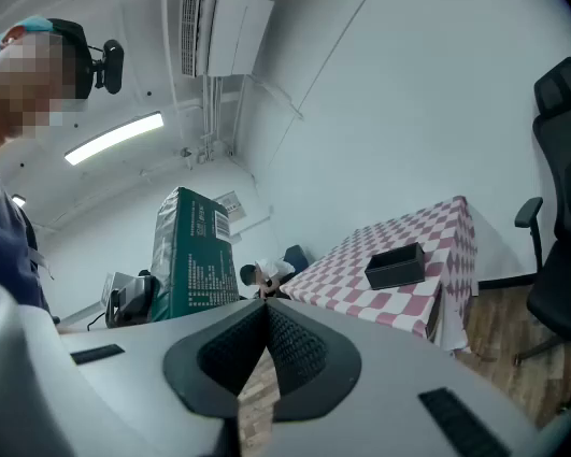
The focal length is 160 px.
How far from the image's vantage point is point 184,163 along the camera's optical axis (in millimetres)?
2571

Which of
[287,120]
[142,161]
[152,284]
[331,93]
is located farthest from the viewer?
[142,161]

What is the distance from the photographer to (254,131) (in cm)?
225.0

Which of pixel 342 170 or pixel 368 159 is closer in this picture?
pixel 368 159

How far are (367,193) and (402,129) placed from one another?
0.602 metres

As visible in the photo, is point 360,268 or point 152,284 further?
point 360,268

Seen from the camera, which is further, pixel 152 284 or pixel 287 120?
pixel 287 120

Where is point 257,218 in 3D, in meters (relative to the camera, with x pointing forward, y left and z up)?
(3.015, 0.525, 0.181)

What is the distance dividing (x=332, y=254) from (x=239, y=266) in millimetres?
1897

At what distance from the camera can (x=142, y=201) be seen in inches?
86.84

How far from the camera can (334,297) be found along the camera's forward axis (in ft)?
2.336

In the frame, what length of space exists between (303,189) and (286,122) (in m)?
0.854

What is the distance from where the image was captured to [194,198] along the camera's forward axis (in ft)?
0.579

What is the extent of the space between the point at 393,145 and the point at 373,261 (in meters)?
0.893

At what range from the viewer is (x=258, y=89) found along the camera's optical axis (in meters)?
1.690

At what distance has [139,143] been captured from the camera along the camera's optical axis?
1.692 m

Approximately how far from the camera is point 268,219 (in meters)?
3.104

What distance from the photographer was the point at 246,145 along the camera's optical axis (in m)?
2.636

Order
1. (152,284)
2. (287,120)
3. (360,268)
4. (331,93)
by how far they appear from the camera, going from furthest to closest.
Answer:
(287,120), (331,93), (360,268), (152,284)

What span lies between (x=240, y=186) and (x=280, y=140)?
138.4cm

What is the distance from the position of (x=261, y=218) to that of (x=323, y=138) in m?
1.940

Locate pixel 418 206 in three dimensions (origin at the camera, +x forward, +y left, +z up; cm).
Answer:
(103.6, -99.3, 14.5)

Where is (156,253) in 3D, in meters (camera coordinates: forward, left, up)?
(0.149, 0.143, -0.030)
